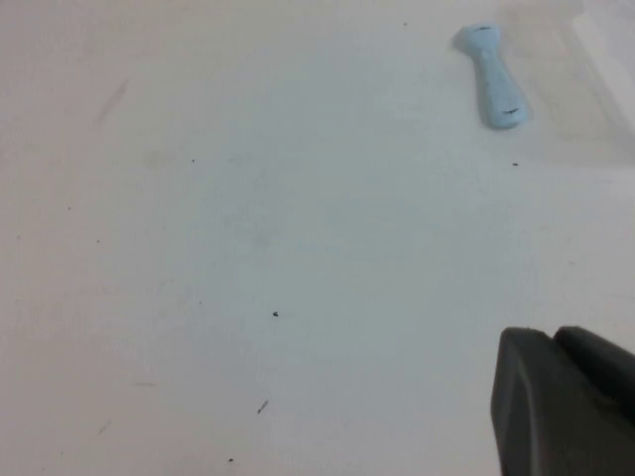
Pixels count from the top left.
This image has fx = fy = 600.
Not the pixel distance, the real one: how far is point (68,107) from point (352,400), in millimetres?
Approx. 345 mm.

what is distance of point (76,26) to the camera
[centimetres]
Approx. 57.5 cm.

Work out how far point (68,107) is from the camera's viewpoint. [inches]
Approx. 18.2 in.

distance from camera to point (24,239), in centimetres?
Approx. 35.0 cm.

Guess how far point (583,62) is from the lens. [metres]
Approx. 0.395 m.

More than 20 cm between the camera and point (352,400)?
Yes.

